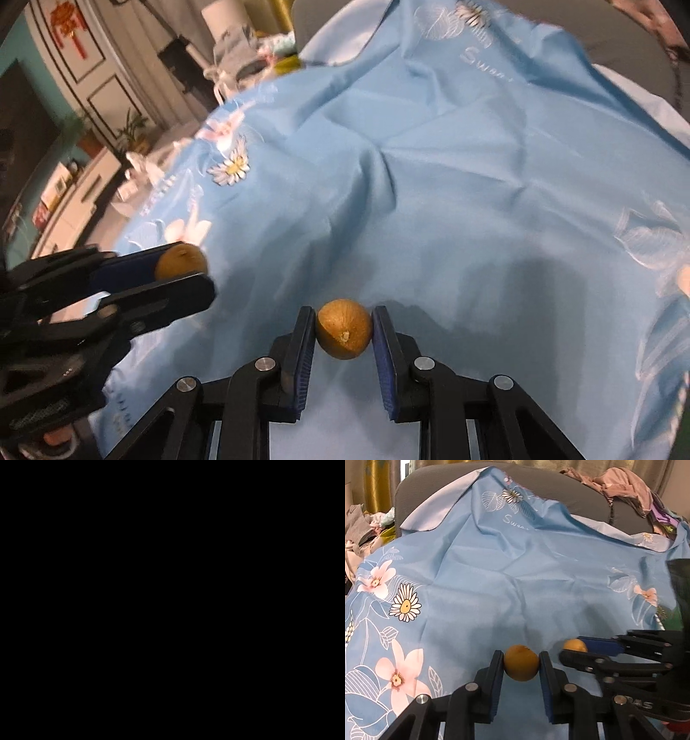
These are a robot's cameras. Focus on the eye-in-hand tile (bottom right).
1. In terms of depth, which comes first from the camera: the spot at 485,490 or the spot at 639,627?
The spot at 639,627
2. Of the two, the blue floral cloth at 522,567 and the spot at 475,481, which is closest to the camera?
The blue floral cloth at 522,567
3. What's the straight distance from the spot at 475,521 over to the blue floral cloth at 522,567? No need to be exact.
21 centimeters
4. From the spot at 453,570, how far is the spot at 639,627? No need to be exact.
36 centimeters
